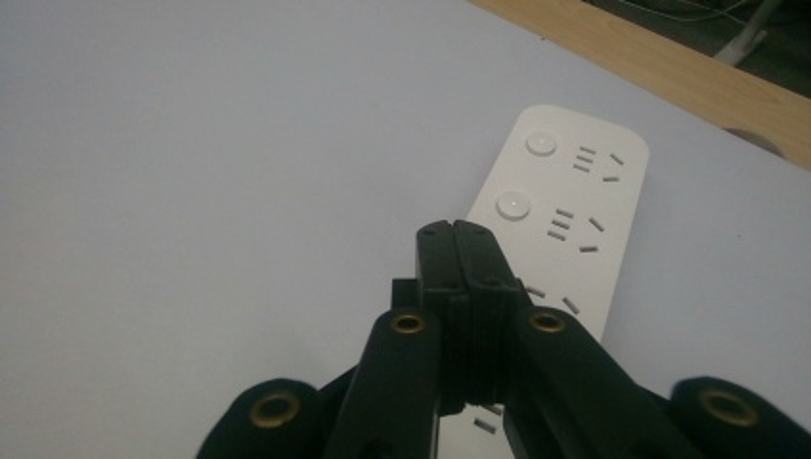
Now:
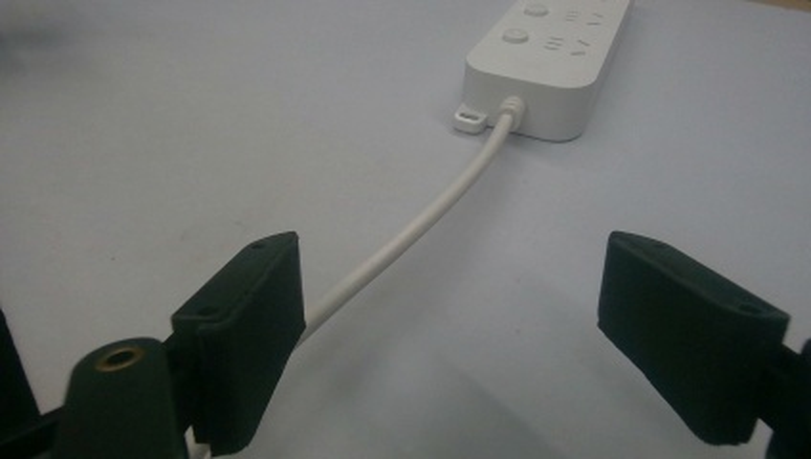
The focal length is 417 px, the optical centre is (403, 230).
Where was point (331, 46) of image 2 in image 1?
[191, 262]
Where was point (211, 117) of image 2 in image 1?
out of view
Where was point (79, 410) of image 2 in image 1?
on the gripper
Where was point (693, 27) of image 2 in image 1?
[711, 229]
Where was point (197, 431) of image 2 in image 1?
on the gripper
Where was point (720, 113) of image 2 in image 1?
out of view
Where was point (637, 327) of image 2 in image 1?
on the gripper
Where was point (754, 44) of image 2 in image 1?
[794, 283]
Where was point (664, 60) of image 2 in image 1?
[665, 324]
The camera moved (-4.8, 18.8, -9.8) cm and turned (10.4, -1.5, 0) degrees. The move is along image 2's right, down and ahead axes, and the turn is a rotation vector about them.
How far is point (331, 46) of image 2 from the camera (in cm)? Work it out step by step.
In image 1: (191, 262)
Lens distortion: small
Corrected for the turn = (191, 262) rotated by (-10.4, 1.5, 0) degrees = (198, 339)
Shift in y = 339 − 46 = 293 px
Pixels from centre = 339 − 230 = 109 px
Depth = (focal length × move down − pixels from centre × move ahead) ÷ shift = (417 × 18.8 − 109 × (-9.8)) ÷ 293 = (7839.6 − (-1068.2)) ÷ 293 = 8907.8 ÷ 293 = 30.4 cm
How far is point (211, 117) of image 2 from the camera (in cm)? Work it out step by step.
In image 1: out of view, so can't triangulate
Depth by eye ≈ 24.4 cm
